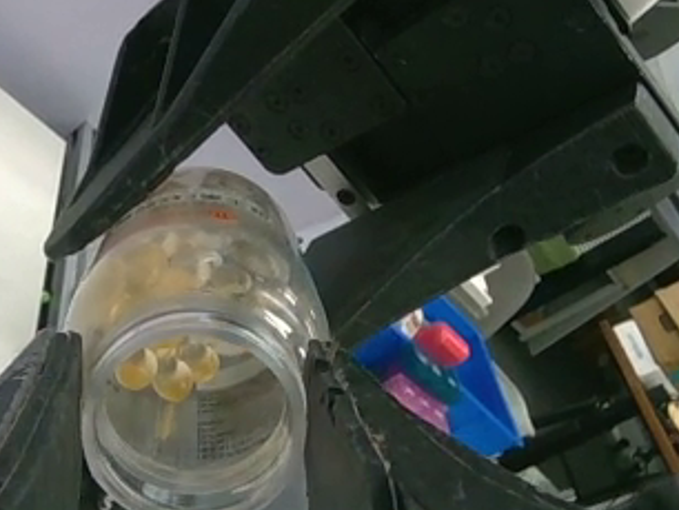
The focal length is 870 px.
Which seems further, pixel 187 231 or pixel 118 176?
pixel 118 176

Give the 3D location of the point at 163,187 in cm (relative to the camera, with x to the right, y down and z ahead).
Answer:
(-3.9, -1.5, 18.7)

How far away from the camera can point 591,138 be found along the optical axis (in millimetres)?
203

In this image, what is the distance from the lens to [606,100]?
20.7 centimetres

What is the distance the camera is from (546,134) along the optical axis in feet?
0.698

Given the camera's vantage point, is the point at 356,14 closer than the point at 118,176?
No

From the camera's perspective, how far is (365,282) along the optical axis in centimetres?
21.0

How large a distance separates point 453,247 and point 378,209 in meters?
0.035

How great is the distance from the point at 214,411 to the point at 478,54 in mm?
115

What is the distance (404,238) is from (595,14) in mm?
66

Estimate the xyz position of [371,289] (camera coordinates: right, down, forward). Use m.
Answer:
(0.007, 0.008, 0.209)

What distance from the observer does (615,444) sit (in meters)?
3.317

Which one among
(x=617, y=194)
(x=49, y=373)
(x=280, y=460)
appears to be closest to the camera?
(x=49, y=373)

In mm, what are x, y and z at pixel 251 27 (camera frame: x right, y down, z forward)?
(-19, -49, 185)

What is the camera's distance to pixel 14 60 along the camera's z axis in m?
0.741

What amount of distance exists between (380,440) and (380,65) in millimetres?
140

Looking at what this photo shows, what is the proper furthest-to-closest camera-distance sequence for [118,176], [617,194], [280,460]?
[617,194], [118,176], [280,460]

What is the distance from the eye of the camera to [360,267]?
21.8cm

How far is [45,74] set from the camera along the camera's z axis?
755mm

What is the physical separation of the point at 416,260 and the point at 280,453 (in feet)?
0.261

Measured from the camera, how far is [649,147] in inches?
7.99

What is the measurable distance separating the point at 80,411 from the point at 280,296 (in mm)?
56

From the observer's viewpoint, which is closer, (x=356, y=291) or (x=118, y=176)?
(x=118, y=176)
